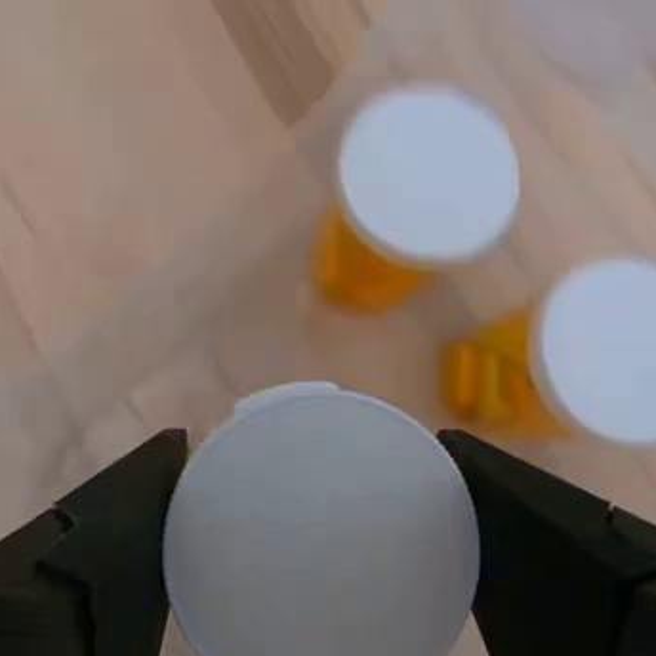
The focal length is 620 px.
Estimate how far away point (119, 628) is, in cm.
6.9
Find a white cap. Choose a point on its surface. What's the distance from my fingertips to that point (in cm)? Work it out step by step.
Where the fingertips would meet: at (323, 453), depth ≈ 10.9 cm
White cap: at (321, 531), depth ≈ 8.2 cm
Forward = object depth - fingertip depth = 8.2 - 10.9 = -2.7 cm
Right of the fingertips ≈ -0.3 cm
Down from the fingertips ≈ 0.6 cm
Distance = √(forward² + right² + down²) = √((-2.7)² + (-0.3)² + 0.6²) = 2.8 cm
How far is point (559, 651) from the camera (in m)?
0.07
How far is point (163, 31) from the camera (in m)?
0.23
